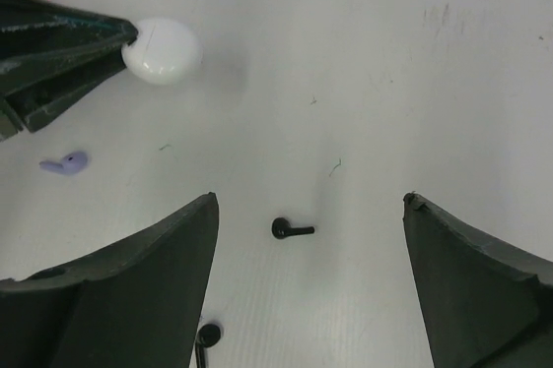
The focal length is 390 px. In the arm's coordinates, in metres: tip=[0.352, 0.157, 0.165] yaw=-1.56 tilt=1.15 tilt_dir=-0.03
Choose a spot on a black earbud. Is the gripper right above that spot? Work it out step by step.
Black earbud: at (209, 336)
Going straight down, the gripper lands at: (296, 230)
Offset right in the image ≈ -0.061 m
Offset up in the image ≈ -0.073 m
Image right, in the arm's axes = (cos(yaw), sin(yaw)) = (cos(-1.56), sin(-1.56)) = (0.011, -1.000)
Image up, in the arm's axes = (-sin(yaw), cos(yaw)) = (1.000, 0.011)
Move = offset right × image right + offset up × image up = -0.061 × (0.011, -1.000) + (-0.073) × (1.000, 0.011) = (-0.074, 0.060) m
New position = tip + move = (0.352, 0.157) + (-0.074, 0.060) = (0.278, 0.217) m
Length of the move = √((-0.074)² + 0.060²) = 0.095 m
Lined up (within 0.02 m)? 0.095 ≥ 0.02, so no
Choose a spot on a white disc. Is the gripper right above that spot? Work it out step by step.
White disc: at (165, 53)
Going straight down, the gripper lands at: (296, 230)
Offset right in the image ≈ -0.085 m
Offset up in the image ≈ 0.102 m
Image right, in the arm's axes = (cos(yaw), sin(yaw)) = (cos(-1.56), sin(-1.56)) = (0.011, -1.000)
Image up, in the arm's axes = (-sin(yaw), cos(yaw)) = (1.000, 0.011)
Move = offset right × image right + offset up × image up = -0.085 × (0.011, -1.000) + 0.102 × (1.000, 0.011) = (0.101, 0.086) m
New position = tip + move = (0.352, 0.157) + (0.101, 0.086) = (0.453, 0.243) m
Length of the move = √(0.101² + 0.086²) = 0.133 m
Lined up (within 0.02 m)? 0.133 ≥ 0.02, so no
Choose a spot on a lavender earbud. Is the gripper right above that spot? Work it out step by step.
Lavender earbud: at (73, 161)
Going straight down, the gripper lands at: (296, 230)
Offset right in the image ≈ -0.165 m
Offset up in the image ≈ 0.049 m
Image right, in the arm's axes = (cos(yaw), sin(yaw)) = (cos(-1.56), sin(-1.56)) = (0.011, -1.000)
Image up, in the arm's axes = (-sin(yaw), cos(yaw)) = (1.000, 0.011)
Move = offset right × image right + offset up × image up = -0.165 × (0.011, -1.000) + 0.049 × (1.000, 0.011) = (0.047, 0.166) m
New position = tip + move = (0.352, 0.157) + (0.047, 0.166) = (0.399, 0.323) m
Length of the move = √(0.047² + 0.166²) = 0.173 m
Lined up (within 0.02 m)? 0.173 ≥ 0.02, so no
